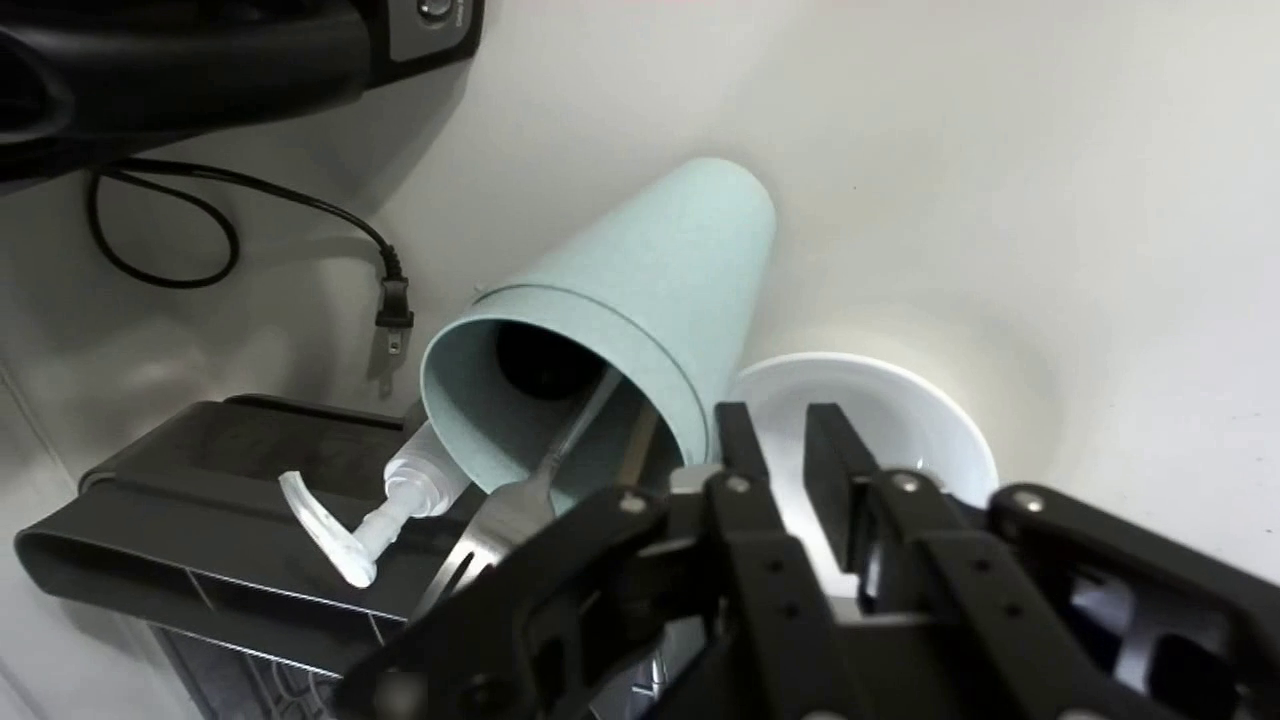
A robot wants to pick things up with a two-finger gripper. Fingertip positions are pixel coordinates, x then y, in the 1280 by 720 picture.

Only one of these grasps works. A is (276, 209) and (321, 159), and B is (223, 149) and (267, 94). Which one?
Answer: A

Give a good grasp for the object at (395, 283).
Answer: [[291, 221], [341, 172]]

